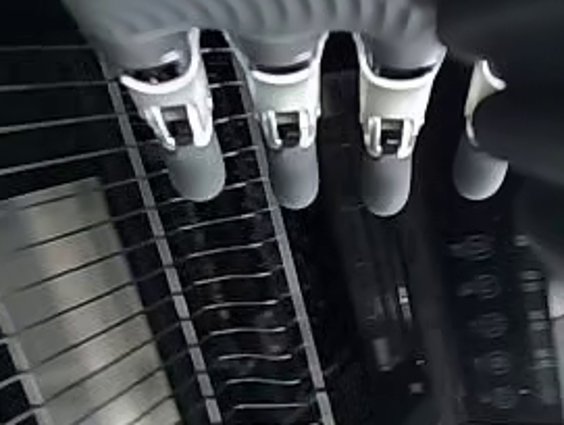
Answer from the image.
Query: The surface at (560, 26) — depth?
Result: Around 55 millimeters.
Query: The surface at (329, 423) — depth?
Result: Around 503 millimeters.
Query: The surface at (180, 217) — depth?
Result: Around 537 millimeters.
